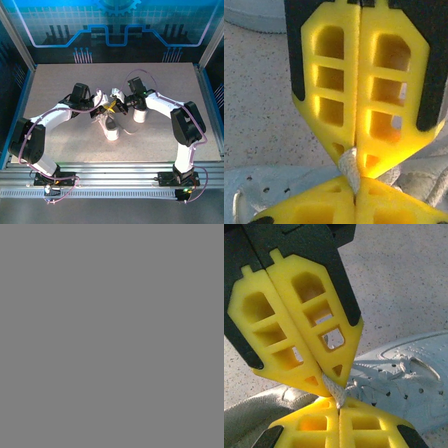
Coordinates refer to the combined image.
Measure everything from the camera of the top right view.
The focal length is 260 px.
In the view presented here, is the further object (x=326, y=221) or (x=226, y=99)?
(x=226, y=99)

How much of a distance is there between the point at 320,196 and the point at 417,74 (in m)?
0.045

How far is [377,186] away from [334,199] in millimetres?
15

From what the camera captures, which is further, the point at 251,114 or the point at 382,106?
the point at 251,114

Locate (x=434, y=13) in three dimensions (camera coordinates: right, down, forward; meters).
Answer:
(0.024, -0.024, 0.060)

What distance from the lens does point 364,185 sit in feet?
0.274

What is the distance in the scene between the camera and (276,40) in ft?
0.971

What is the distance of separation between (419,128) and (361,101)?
0.019 metres

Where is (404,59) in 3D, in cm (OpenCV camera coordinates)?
(2.0, -1.6, 7.5)

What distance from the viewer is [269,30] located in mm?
295

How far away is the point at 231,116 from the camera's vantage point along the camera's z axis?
0.856ft

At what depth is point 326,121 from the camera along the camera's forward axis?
0.092 meters

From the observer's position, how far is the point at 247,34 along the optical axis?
30.5 centimetres

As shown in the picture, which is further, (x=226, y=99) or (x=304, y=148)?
(x=226, y=99)

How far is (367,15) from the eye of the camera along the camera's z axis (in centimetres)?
6.9

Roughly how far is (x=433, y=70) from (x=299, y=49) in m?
0.042

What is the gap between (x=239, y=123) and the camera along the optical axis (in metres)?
0.257
